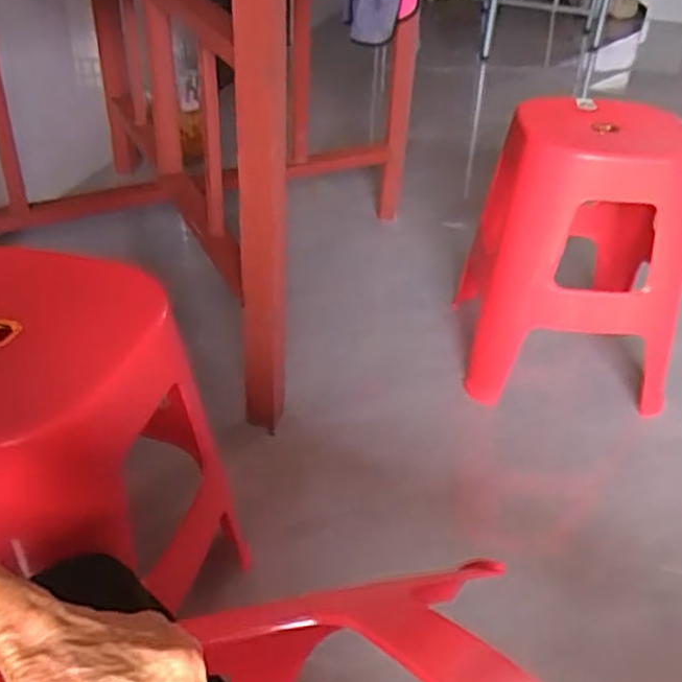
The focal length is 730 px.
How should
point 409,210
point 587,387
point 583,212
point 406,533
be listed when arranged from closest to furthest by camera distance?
point 406,533 < point 587,387 < point 583,212 < point 409,210

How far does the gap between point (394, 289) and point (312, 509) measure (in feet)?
2.278

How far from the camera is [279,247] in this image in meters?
1.113

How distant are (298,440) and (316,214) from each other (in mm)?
863

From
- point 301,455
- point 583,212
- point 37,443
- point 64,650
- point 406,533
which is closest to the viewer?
point 64,650

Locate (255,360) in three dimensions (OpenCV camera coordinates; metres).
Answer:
(-0.141, 0.032, 1.192)

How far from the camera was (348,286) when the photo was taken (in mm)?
1659

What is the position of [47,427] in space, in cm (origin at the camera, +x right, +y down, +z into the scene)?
(-22.4, 6.6, 55.3)

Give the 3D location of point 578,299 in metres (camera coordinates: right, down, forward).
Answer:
(0.394, -0.070, 1.207)

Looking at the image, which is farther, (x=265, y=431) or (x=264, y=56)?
(x=265, y=431)

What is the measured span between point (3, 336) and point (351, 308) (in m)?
0.947

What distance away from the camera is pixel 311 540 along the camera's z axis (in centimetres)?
105.3

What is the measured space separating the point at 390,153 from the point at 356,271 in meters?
0.300

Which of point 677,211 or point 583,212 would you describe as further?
point 583,212

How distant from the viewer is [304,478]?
3.745 ft

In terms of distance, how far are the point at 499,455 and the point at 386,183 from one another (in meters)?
0.814

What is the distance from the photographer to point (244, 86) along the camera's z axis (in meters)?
0.973

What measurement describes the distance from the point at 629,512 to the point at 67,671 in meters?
1.002

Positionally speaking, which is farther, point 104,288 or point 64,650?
point 104,288

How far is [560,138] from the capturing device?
1.197 meters

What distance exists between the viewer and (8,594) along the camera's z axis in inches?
12.72

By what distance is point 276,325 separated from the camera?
45.88 inches

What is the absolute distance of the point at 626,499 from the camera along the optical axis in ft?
3.772
